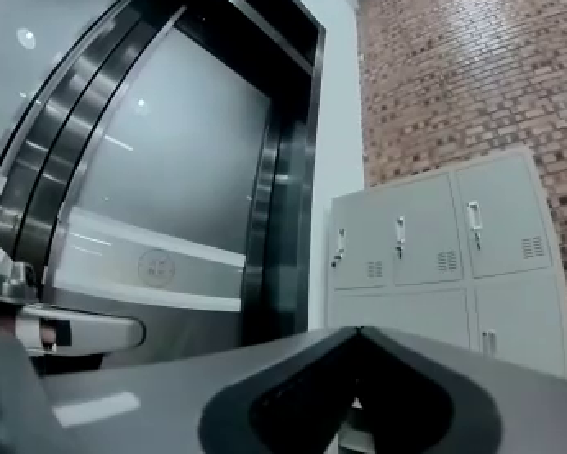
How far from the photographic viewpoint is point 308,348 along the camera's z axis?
8.7 centimetres

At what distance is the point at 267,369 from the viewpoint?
0.073 m

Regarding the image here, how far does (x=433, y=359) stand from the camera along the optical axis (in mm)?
64

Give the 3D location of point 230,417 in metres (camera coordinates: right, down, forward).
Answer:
(-0.015, 0.044, 0.053)

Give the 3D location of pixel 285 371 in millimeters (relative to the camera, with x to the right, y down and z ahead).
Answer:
(-1, 44, 73)

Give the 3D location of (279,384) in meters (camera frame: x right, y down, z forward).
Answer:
(-0.003, 0.044, 0.066)

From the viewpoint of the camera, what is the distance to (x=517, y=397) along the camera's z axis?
0.120 feet

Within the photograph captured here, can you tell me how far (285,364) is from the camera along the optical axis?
0.250 ft

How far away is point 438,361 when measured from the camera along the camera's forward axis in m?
0.063

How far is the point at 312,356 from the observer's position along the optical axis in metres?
0.082

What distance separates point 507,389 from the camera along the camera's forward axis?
4.1 cm

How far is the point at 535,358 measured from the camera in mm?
415
